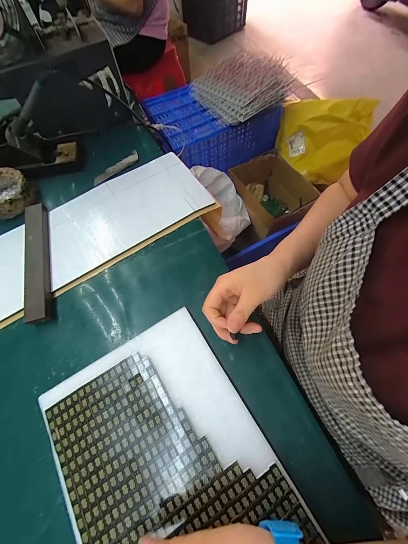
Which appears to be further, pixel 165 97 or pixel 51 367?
pixel 165 97

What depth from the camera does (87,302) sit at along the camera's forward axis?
0.353 meters

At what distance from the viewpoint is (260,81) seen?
973mm

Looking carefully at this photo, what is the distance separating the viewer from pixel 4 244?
15.42 inches

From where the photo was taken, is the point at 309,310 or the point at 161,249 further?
the point at 161,249

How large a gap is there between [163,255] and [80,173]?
0.843ft

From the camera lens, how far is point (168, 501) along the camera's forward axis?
0.243m

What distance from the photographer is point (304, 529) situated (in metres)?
0.228

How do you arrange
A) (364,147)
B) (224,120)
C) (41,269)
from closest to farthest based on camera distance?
(364,147), (41,269), (224,120)

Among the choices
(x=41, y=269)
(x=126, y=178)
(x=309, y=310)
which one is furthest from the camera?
(x=126, y=178)

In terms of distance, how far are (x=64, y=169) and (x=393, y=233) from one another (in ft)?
1.705

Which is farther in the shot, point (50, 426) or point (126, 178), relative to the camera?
point (126, 178)

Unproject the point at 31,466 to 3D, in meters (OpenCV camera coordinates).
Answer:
(-0.198, 0.224, 0.275)

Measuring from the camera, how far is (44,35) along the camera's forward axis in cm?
37.9

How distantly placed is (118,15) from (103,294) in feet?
3.607

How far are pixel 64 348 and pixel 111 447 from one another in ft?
0.467

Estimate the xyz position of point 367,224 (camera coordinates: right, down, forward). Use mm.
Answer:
(148, -43, 217)

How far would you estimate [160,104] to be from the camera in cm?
101.9

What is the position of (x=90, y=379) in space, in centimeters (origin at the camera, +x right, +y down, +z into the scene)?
(-14.1, 13.3, 29.5)

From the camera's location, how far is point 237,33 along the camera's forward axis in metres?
2.108

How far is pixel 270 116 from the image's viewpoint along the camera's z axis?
3.476 ft

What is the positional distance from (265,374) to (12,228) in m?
0.470

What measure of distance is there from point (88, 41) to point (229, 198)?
0.673 meters
